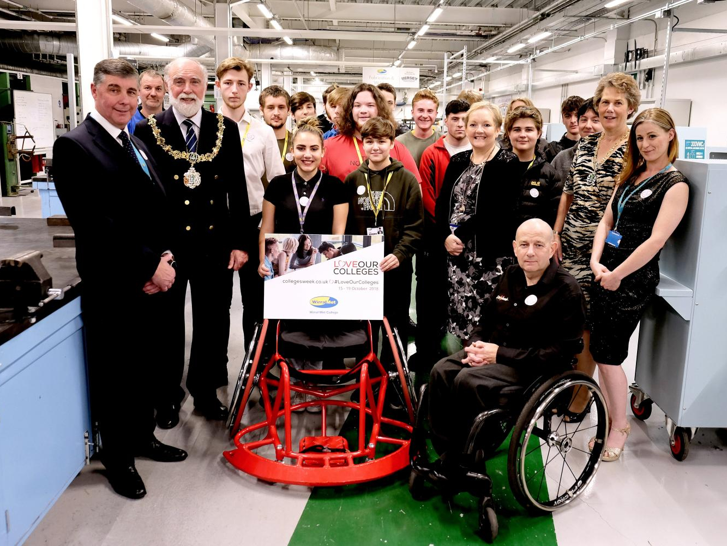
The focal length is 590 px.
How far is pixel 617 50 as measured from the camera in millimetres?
12663

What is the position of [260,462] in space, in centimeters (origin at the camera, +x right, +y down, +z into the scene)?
(-43, 78, 243)

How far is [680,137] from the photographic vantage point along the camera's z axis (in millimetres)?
5380

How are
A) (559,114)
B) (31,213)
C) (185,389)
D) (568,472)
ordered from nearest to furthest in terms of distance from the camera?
(568,472)
(185,389)
(31,213)
(559,114)

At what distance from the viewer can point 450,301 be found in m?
3.25

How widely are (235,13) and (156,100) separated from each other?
9.05m

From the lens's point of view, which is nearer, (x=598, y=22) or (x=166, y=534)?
(x=166, y=534)

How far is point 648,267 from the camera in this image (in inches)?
102

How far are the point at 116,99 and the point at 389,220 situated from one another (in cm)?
139

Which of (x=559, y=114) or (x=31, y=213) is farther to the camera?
(x=559, y=114)

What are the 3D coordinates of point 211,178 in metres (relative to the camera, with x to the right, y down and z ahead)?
(-0.70, -0.44, 2.73)

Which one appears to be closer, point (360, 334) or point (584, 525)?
point (584, 525)

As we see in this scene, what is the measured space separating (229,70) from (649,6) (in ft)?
37.5

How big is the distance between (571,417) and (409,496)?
44.0 inches

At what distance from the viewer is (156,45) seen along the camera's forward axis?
16914 millimetres

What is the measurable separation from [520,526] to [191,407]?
5.93 feet

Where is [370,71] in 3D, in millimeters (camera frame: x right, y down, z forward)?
(157, -4424, 12913)

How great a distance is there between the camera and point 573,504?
2.43m

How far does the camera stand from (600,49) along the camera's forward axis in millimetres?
14666

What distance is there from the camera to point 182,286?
275 centimetres

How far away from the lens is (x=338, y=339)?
2.67m

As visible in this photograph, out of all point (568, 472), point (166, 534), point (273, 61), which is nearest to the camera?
point (166, 534)

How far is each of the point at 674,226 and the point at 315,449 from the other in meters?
1.83
